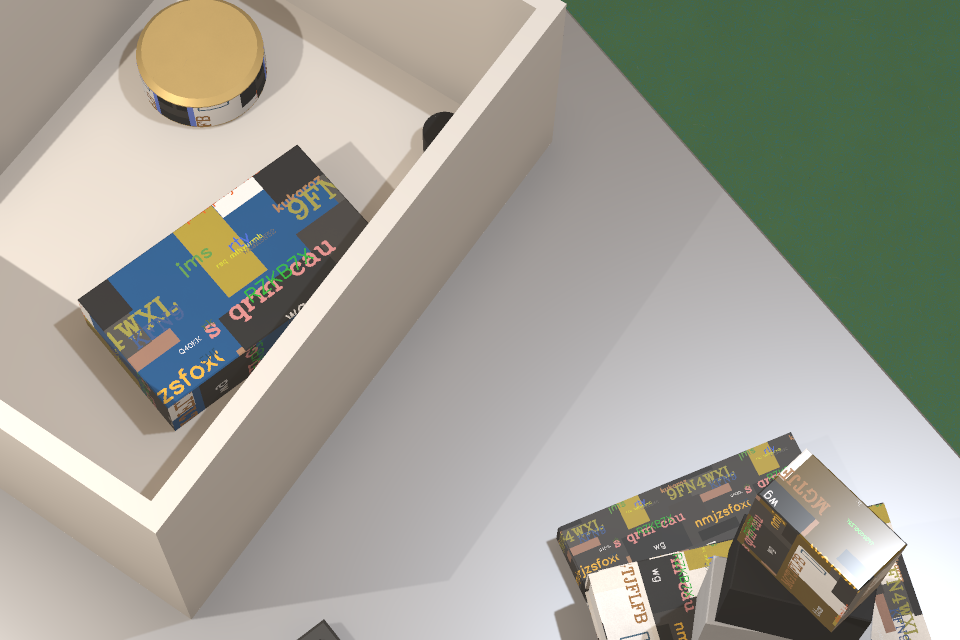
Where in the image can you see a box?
(223, 286)

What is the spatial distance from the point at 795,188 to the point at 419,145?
98.8 centimetres

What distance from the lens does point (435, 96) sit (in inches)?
54.08

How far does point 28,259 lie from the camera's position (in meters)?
1.32

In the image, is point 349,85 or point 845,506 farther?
point 349,85

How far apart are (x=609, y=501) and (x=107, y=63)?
0.46 meters

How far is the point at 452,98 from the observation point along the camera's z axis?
1.37 meters

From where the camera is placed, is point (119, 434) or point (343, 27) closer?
point (119, 434)

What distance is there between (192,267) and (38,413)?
13.4cm

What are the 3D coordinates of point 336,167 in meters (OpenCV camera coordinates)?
(-0.096, -0.102, 1.350)

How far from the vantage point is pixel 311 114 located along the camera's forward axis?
136.6cm

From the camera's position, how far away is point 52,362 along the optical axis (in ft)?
4.23

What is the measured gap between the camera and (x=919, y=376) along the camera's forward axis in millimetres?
2174

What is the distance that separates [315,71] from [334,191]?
121 millimetres

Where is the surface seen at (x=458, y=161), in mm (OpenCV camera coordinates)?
(-13, -93, 1191)

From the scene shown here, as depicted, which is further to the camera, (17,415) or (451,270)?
(451,270)

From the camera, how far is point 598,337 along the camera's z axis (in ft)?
4.29

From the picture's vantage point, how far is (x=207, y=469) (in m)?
1.09
